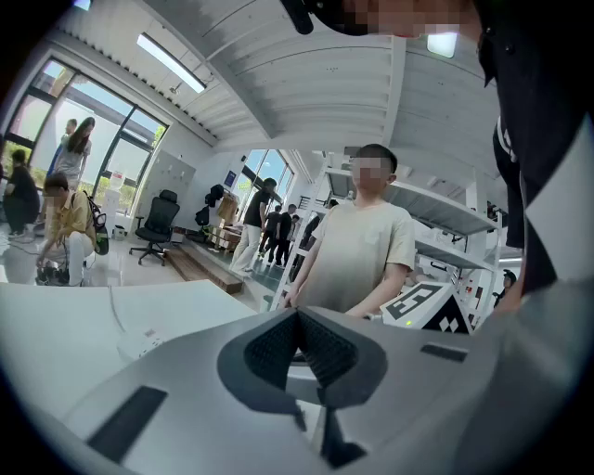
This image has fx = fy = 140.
depth at pixel (251, 165): 13.9 feet
depth at pixel (285, 121): 6.4 feet
depth at pixel (226, 225): 12.6 feet
depth at pixel (399, 149): 5.1 feet
depth at pixel (170, 208): 6.2 feet
depth at pixel (240, 284): 6.7 feet
estimated 3D distance, pixel (285, 121) to pixel (251, 165): 8.8 feet
est. distance pixel (399, 149) to pixel (263, 128): 7.1 feet
